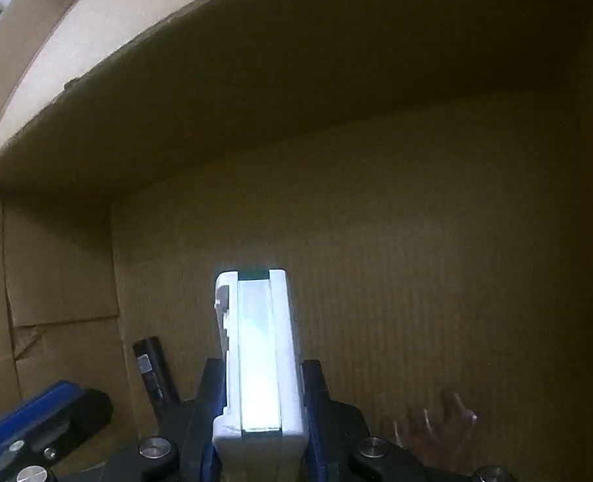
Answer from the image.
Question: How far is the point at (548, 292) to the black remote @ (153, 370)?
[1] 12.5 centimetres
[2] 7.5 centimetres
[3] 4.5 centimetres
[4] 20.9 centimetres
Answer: 4

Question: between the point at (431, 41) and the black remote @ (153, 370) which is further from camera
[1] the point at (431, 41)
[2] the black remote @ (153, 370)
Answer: 2

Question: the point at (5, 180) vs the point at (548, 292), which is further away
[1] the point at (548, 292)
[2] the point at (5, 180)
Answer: 2

